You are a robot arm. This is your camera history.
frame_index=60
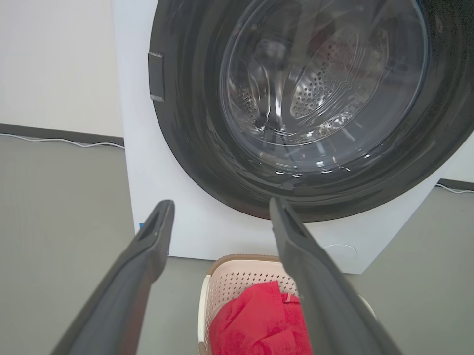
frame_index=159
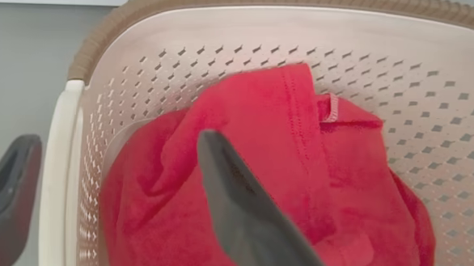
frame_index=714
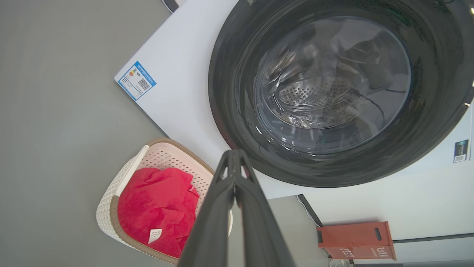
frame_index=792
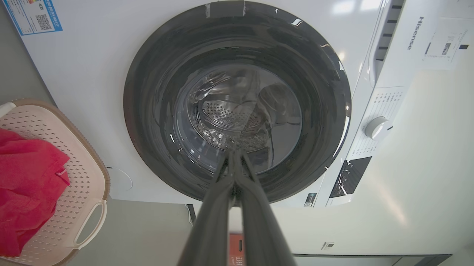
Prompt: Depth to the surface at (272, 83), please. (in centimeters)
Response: 41.9 cm or so.

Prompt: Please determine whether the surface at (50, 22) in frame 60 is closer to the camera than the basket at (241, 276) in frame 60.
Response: no

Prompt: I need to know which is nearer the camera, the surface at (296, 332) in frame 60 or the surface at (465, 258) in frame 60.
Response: Closer: the surface at (296, 332) in frame 60

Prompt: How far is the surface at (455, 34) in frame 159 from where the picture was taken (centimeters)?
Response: Roughly 30.3 cm from the viewpoint.

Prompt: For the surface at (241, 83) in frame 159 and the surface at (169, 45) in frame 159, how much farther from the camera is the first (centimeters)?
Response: Approximately 5.1 cm.

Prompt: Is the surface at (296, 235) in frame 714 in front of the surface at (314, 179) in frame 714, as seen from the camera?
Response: no

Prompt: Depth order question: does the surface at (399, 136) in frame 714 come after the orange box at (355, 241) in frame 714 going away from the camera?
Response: no

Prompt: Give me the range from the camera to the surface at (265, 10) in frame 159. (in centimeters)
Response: Estimated at 25.8 cm.

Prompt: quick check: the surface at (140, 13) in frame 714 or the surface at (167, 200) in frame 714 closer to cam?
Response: The surface at (167, 200) in frame 714 is closer to the camera.

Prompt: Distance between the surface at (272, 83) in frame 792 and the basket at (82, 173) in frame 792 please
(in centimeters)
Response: ~53.6 cm

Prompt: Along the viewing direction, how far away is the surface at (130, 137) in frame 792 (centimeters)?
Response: That's 45.3 cm.

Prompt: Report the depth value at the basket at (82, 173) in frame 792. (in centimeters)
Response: Looks like 45.5 cm.

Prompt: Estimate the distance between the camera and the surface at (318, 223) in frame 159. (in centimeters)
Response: Estimated at 28.1 cm.

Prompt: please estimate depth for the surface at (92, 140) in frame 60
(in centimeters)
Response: 122.7 cm from the camera.

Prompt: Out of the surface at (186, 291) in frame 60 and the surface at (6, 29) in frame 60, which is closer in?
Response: Closer: the surface at (186, 291) in frame 60

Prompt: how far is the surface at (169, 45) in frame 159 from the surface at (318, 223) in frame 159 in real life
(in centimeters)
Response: Estimated: 15.2 cm.

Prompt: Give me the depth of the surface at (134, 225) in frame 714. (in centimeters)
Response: 40.5 cm or so.

